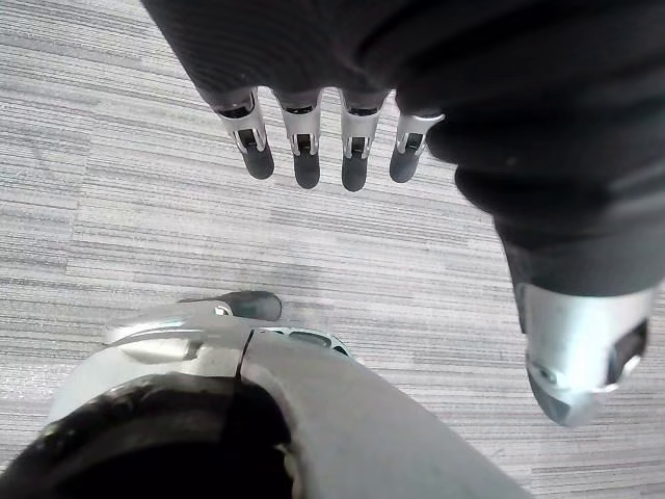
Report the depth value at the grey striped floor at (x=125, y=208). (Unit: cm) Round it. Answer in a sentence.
Its depth is about 54 cm.
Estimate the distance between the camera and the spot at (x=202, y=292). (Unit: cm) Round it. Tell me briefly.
Approximately 55 cm.
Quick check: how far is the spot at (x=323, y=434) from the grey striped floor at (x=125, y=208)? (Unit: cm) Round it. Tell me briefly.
59 cm or so.
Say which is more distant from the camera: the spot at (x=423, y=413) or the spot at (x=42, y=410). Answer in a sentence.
The spot at (x=42, y=410) is deeper.
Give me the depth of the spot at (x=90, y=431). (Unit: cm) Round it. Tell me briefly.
Estimated at 11 cm.
